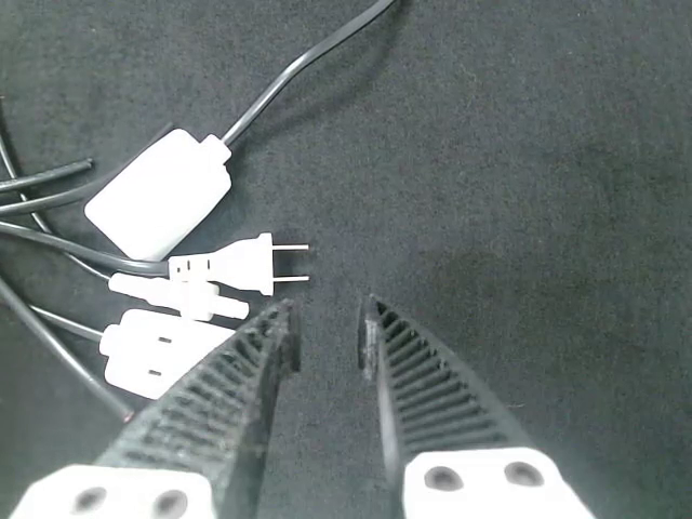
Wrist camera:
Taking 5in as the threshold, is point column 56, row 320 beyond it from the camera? Yes.
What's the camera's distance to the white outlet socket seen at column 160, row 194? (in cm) I'd say 18.3cm.
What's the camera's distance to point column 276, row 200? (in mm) Approximately 203mm.
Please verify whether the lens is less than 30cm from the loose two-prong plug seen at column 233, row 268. Yes.
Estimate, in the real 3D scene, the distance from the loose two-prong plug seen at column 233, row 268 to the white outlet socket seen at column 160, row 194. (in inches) Roughly 1.5in.
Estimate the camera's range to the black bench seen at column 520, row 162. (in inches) Depth: 8.2in.
